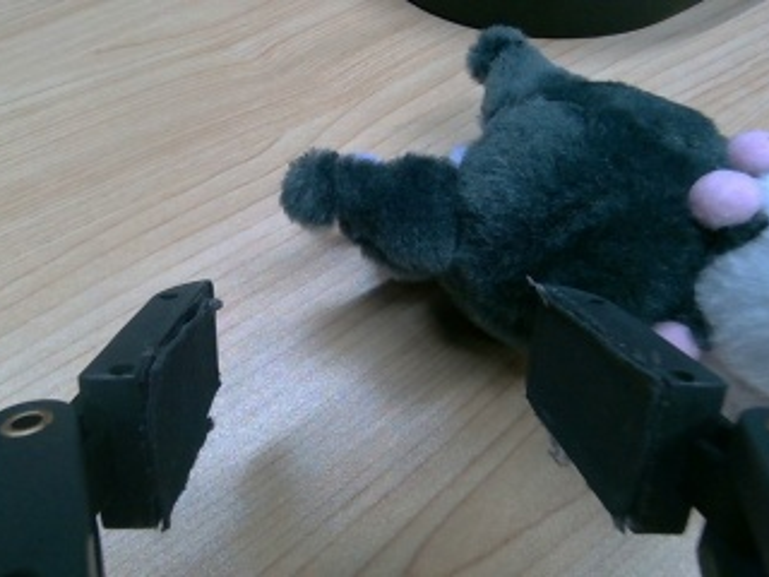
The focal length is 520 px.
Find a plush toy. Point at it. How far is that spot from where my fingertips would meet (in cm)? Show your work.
Where the fingertips would meet: at (369, 323), depth ≈ 11.4 cm
Plush toy: at (570, 203), depth ≈ 9.8 cm
Ahead = object depth - fingertip depth = 9.8 - 11.4 = -1.6 cm
Right of the fingertips ≈ 3.7 cm
Down from the fingertips ≈ -2.4 cm
Total distance = √(ahead² + right² + down²) = √((-1.6)² + 3.7² + (-2.4)²) = 4.7 cm
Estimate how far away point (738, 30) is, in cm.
20.2
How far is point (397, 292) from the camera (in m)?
0.145
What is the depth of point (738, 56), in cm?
19.4
